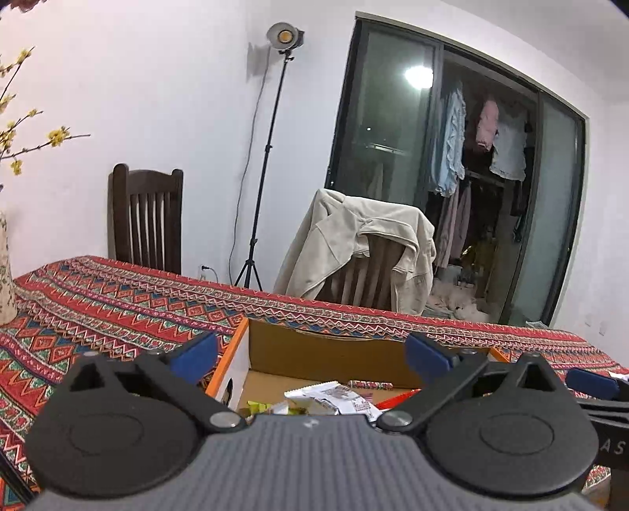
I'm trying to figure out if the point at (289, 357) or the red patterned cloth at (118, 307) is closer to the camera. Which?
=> the point at (289, 357)
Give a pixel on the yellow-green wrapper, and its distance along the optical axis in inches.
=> (259, 406), 10 inches
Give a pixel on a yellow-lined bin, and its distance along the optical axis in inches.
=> I don't see a yellow-lined bin.
